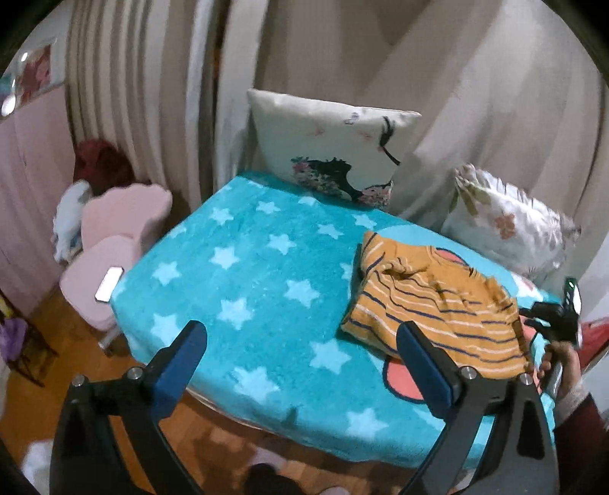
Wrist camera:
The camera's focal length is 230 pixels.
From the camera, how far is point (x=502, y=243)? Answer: About 46.2 cm from the camera.
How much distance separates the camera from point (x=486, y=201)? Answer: About 42.8 cm from the camera.
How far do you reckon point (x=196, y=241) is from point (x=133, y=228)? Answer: Close to 69.3 cm.
